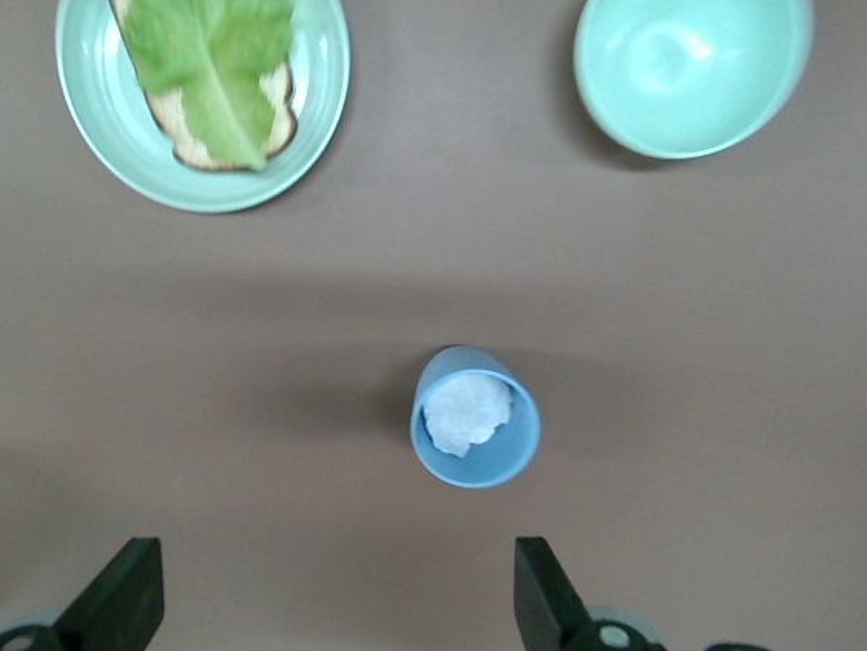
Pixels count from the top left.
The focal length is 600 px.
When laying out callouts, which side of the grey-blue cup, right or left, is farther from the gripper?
right
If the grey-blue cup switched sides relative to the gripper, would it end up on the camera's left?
yes
